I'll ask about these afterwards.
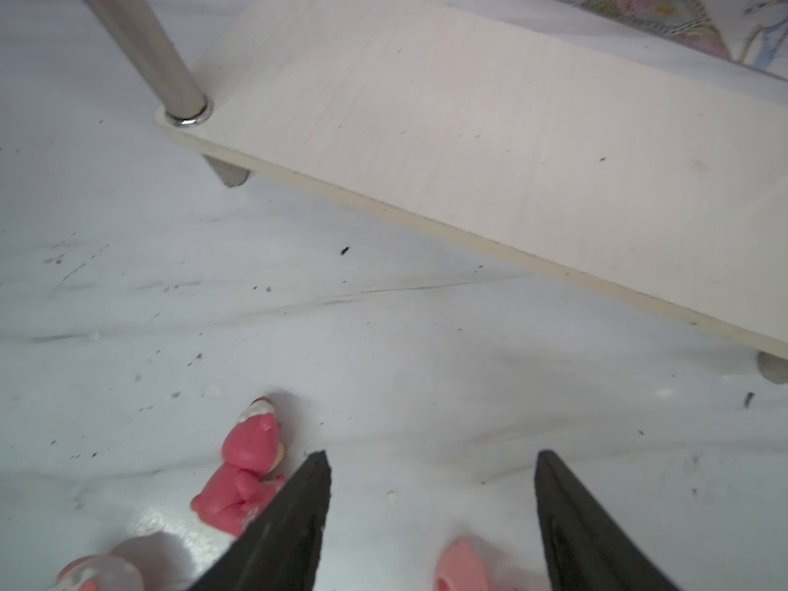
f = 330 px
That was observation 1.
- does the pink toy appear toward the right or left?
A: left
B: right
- A
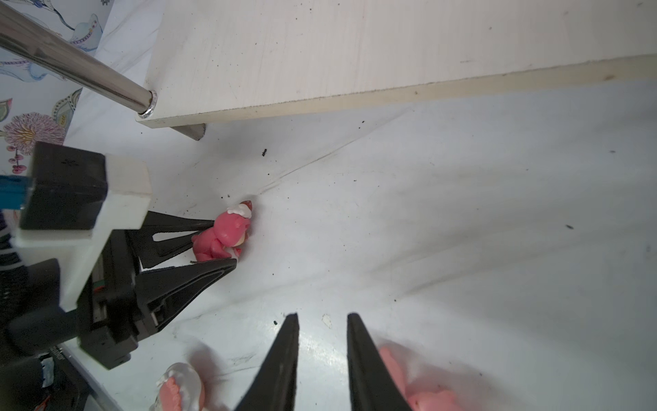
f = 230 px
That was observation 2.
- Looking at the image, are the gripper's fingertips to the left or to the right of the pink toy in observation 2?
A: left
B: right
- B
